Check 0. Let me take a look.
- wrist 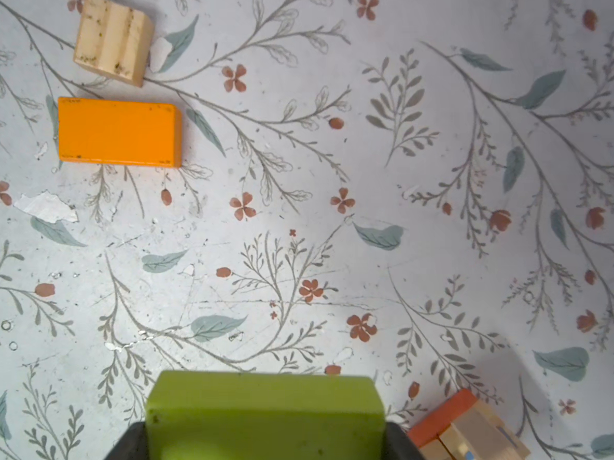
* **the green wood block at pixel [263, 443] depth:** 85 millimeters.
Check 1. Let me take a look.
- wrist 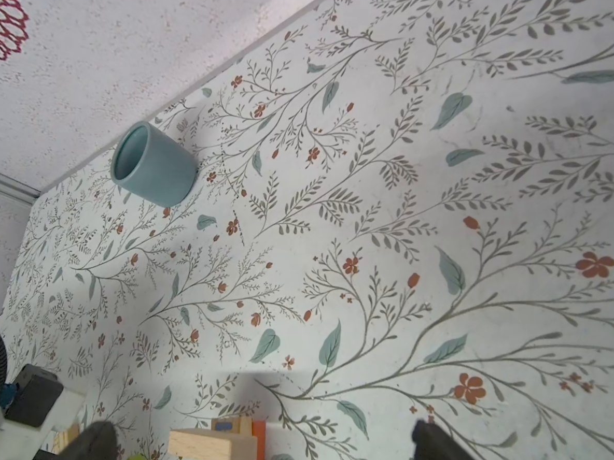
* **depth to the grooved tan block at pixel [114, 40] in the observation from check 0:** 160 millimeters.
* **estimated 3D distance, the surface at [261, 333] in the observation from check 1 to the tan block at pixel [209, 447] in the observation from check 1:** 98 millimeters.
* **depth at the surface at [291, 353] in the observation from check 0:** 199 millimeters.
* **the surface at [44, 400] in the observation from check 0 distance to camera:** 182 millimeters.
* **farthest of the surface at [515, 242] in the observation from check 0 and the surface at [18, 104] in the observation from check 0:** The surface at [515, 242] in the observation from check 0.
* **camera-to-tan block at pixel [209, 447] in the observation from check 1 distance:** 214 millimeters.
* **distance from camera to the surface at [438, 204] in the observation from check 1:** 260 millimeters.
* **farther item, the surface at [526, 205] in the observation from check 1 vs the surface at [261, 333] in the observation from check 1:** The surface at [261, 333] in the observation from check 1.
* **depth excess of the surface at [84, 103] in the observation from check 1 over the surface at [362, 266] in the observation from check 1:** 293 millimeters.
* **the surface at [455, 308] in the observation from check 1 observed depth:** 230 millimeters.
